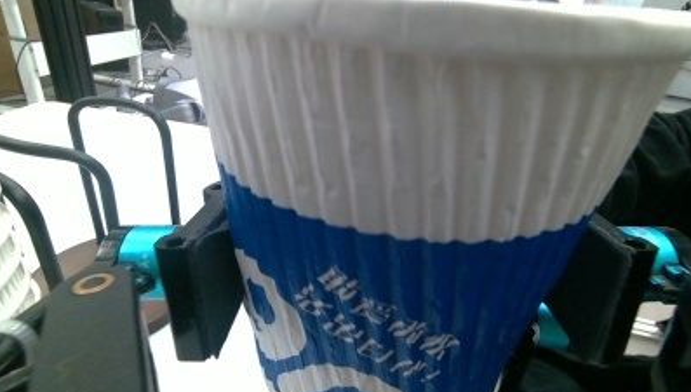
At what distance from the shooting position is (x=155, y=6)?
344.7 centimetres

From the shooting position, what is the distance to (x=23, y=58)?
1.756 metres

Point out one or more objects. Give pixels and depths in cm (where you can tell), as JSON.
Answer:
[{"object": "holder", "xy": [107, 171]}, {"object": "cup", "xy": [418, 202], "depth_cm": 5.4}]

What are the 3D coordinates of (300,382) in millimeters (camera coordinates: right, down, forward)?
(-10, 40, 81)

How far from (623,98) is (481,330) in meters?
0.043

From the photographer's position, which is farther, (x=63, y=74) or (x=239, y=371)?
(x=63, y=74)

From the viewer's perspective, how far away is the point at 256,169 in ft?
0.200

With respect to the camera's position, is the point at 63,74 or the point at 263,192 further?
the point at 63,74

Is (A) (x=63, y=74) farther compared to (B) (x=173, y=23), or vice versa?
(B) (x=173, y=23)

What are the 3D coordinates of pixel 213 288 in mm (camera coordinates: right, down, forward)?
(-26, 18, 76)

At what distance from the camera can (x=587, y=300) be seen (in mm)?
80

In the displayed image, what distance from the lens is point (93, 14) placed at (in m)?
2.377

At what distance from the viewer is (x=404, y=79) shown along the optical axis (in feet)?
0.147

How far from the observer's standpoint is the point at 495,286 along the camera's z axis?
2.45 inches

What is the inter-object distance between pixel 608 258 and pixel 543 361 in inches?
13.75

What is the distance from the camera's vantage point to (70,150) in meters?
0.181

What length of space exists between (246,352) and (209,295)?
0.650ft
